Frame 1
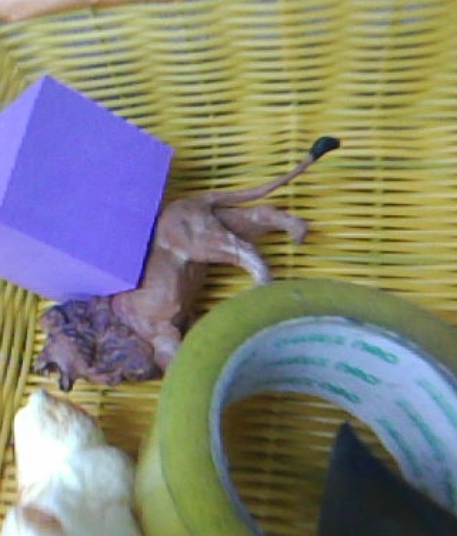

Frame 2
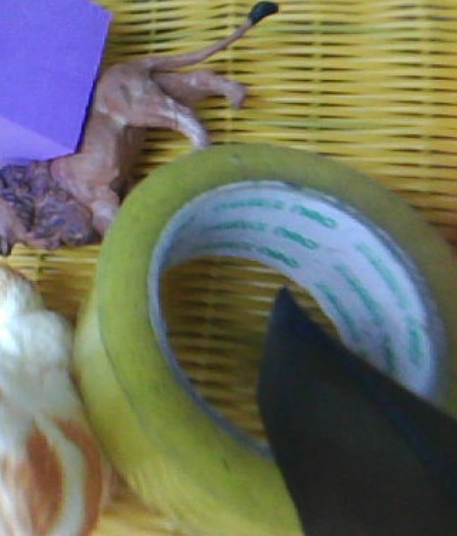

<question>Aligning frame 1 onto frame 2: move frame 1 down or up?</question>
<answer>up</answer>
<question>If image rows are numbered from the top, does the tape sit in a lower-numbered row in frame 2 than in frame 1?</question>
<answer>yes</answer>
